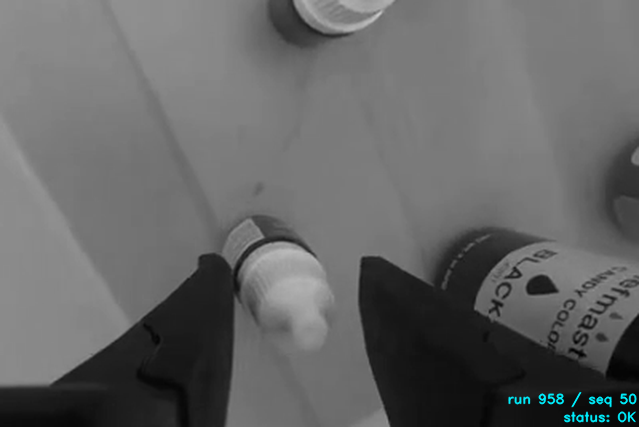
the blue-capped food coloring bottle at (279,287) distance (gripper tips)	1.9 centimetres
